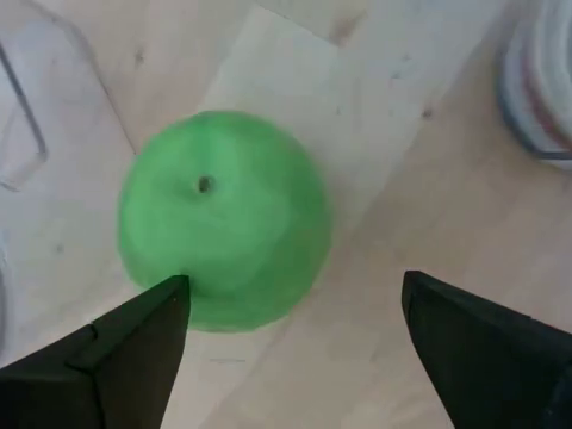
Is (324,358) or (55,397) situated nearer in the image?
(55,397)

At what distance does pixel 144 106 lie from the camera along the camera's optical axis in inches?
7.14

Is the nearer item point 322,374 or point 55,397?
point 55,397

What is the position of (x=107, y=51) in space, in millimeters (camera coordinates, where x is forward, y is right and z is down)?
(181, -87, -79)

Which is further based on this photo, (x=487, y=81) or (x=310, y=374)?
(x=310, y=374)

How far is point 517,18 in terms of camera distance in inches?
6.11

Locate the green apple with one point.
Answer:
(225, 221)

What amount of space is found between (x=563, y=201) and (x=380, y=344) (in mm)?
93

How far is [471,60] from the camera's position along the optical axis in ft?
0.520

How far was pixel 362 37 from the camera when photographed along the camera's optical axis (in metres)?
0.164

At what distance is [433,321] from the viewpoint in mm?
92

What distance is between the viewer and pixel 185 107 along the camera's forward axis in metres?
0.178

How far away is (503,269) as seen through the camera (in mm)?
164

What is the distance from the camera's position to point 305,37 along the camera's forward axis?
0.167 meters

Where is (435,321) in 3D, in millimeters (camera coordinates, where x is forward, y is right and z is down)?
(91, 34, 25)

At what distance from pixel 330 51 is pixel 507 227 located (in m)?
0.103

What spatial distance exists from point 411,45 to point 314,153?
5.8 centimetres

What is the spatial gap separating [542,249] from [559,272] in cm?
1.1
